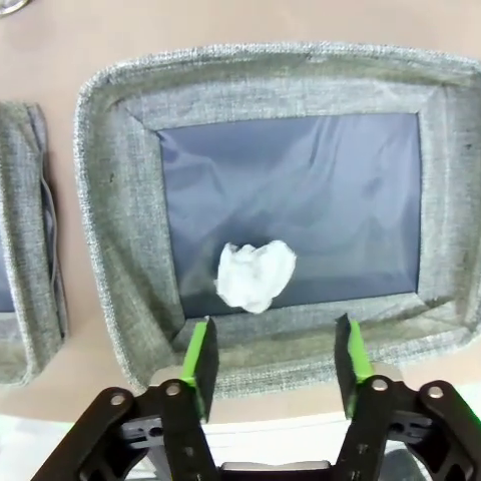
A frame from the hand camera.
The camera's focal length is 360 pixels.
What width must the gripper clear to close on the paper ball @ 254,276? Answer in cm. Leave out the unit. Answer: 5.4
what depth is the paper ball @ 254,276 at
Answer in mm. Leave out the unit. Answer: 275
